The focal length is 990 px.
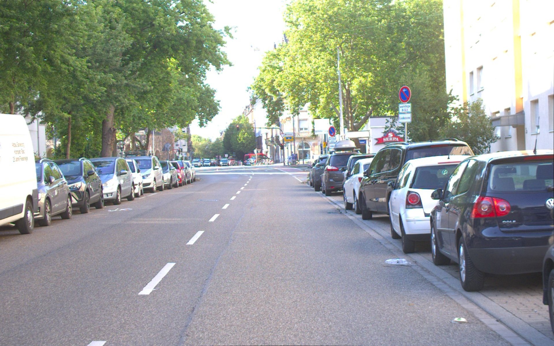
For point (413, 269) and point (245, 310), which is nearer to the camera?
point (245, 310)

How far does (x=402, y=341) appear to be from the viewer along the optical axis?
7973 mm

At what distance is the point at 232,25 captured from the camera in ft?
202

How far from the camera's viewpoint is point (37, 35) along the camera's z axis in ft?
116

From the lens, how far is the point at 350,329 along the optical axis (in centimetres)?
855

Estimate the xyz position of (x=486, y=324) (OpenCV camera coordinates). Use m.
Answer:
(1.86, 1.36, 8.72)

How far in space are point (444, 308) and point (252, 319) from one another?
1.96 metres

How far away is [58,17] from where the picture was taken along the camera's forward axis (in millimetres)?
36159

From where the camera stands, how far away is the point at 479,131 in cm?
4741

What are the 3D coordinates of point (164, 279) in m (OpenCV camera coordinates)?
(-1.34, 1.32, 11.91)

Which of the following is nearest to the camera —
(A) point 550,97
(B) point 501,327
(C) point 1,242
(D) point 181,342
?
(D) point 181,342

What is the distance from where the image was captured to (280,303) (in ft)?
32.6

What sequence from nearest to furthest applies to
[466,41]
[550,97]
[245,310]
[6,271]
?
1. [245,310]
2. [6,271]
3. [550,97]
4. [466,41]

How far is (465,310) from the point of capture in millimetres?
9449

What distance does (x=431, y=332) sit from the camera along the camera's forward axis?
841 cm

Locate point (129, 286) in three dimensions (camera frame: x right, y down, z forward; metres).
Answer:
(-1.64, 1.31, 11.14)

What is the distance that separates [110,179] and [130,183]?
1045 millimetres

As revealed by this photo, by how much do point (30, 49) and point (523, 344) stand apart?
100ft

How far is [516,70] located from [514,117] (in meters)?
5.87

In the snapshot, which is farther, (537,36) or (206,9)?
(206,9)

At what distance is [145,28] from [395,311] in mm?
50210

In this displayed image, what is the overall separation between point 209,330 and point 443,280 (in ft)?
13.9

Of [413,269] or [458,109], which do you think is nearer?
[413,269]
